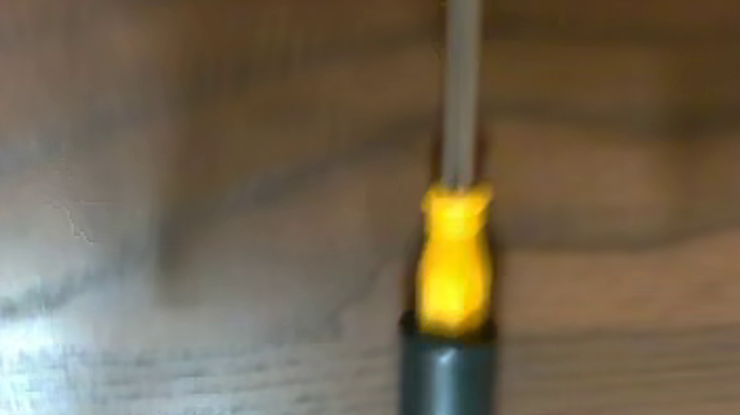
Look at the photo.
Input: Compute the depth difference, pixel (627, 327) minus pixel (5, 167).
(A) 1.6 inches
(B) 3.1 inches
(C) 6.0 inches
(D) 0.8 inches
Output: D
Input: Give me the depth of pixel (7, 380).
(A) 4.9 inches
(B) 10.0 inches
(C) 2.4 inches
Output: A
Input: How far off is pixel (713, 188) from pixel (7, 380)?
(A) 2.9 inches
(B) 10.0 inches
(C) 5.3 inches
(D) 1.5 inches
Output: C
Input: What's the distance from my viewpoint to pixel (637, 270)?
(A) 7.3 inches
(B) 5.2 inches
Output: B
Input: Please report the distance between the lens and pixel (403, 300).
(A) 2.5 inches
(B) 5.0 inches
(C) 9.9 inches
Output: B
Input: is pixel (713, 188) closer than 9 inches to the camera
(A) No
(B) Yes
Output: B
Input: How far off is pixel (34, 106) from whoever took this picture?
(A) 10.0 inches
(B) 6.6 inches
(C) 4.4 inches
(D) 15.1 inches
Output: C
